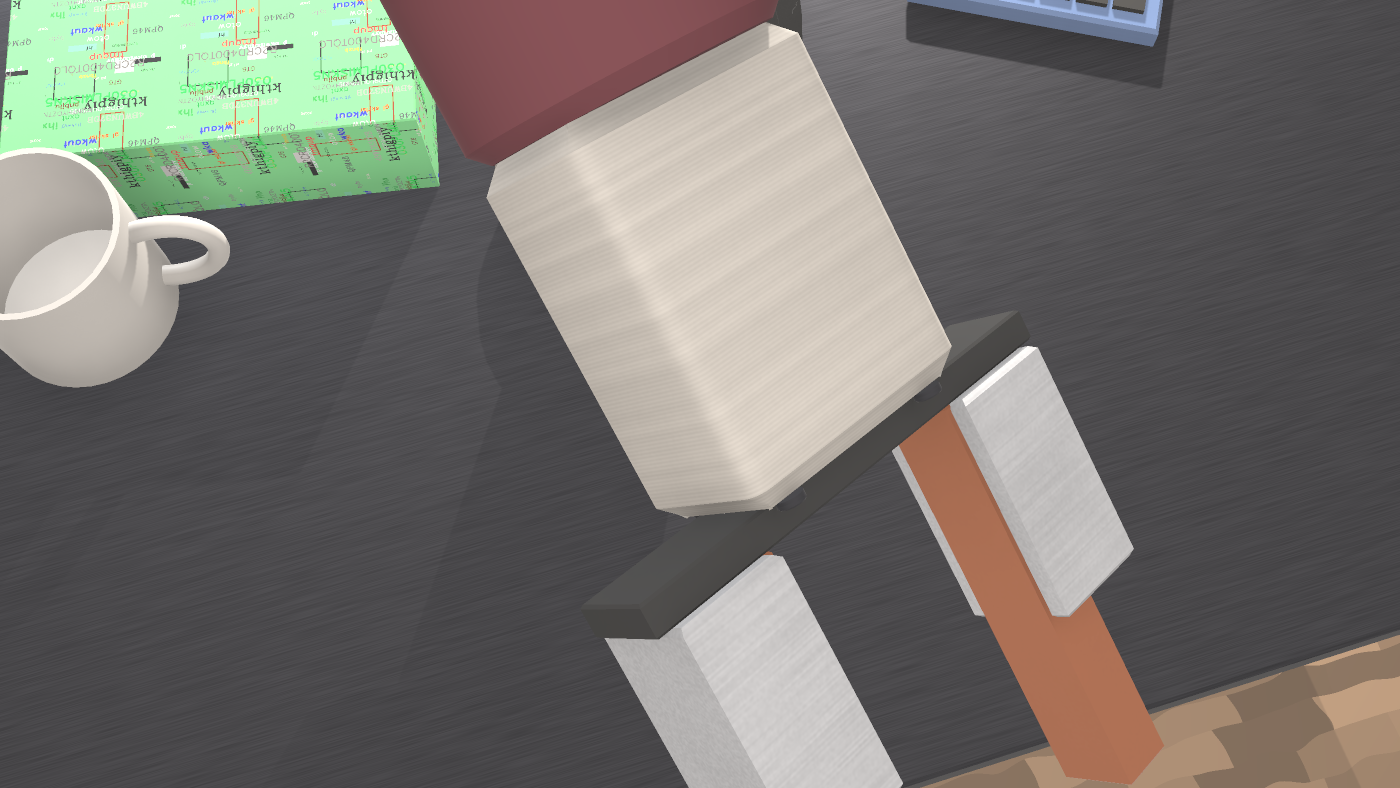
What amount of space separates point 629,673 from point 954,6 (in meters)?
0.61

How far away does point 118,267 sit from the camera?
0.65 metres

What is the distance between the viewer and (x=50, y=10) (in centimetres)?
70.4

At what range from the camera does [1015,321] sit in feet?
0.84

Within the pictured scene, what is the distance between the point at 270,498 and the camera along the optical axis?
67.5cm

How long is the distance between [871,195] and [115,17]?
1.910ft

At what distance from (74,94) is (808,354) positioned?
575 millimetres

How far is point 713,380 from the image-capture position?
0.689ft

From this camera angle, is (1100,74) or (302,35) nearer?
(302,35)

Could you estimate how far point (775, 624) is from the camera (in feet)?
0.71

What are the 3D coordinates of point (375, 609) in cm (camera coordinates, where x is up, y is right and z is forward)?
(-9.7, -14.6, 65.4)

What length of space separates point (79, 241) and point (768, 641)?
609 mm

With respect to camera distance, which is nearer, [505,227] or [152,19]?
[505,227]

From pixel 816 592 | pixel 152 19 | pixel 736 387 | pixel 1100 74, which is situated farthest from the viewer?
pixel 1100 74

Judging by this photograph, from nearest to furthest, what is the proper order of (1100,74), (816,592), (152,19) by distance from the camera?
1. (816,592)
2. (152,19)
3. (1100,74)

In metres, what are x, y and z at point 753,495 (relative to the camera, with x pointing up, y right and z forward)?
(-0.015, 0.008, 0.213)

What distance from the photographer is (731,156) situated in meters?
0.22

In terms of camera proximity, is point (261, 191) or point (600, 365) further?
point (261, 191)

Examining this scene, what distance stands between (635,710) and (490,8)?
1.563 feet

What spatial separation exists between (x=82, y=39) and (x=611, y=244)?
1.922 feet

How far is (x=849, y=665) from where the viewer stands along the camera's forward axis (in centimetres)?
64.2

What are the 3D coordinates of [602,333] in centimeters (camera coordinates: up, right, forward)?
(0.9, -1.5, 22.0)

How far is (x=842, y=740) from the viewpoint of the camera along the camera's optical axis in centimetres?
22.0
